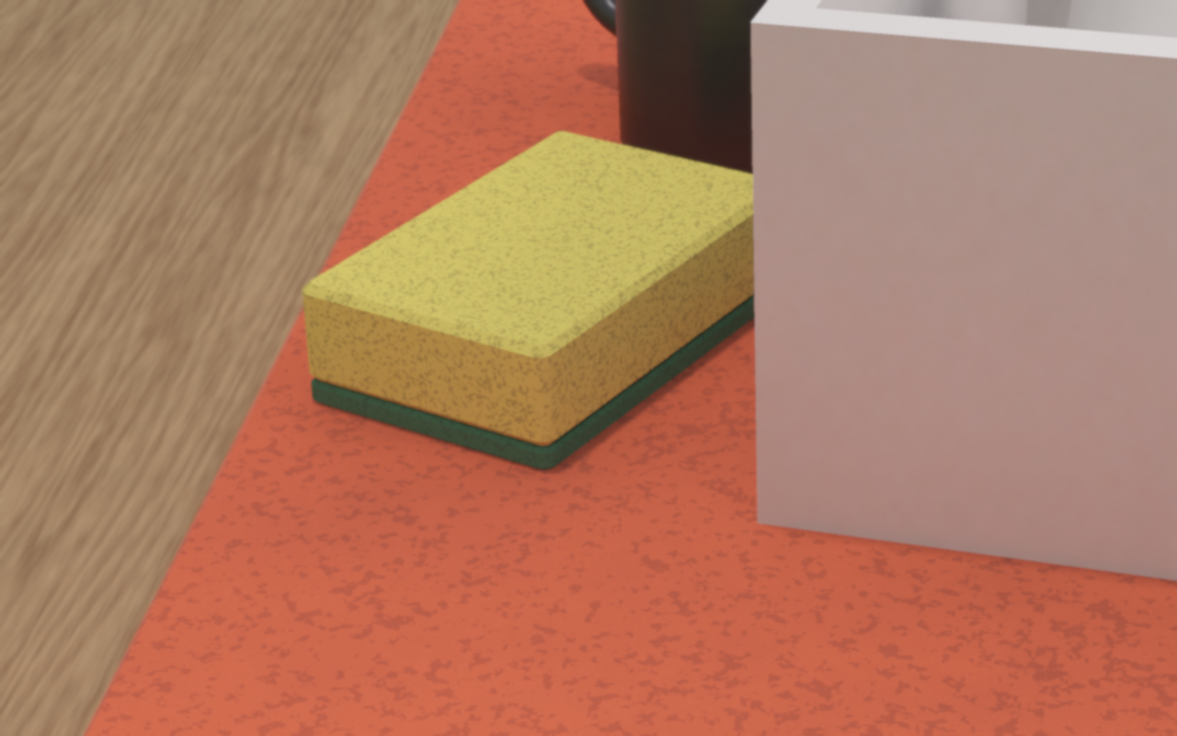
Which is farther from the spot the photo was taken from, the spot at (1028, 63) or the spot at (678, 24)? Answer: spot at (678, 24)
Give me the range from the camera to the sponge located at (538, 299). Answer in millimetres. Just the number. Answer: 700
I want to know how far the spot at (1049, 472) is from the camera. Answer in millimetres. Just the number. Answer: 637
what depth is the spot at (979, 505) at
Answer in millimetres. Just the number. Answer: 646
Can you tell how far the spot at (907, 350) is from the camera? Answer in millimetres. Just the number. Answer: 634
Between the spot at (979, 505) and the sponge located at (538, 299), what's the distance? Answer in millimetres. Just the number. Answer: 121
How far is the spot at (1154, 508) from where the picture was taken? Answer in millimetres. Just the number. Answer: 632
